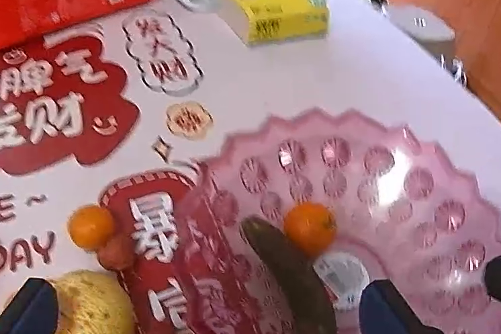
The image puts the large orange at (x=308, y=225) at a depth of 12.4 in.
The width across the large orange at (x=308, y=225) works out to 1.7 in.
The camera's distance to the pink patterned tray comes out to 13.1 in.
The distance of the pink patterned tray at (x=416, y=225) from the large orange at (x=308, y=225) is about 4.4 in.
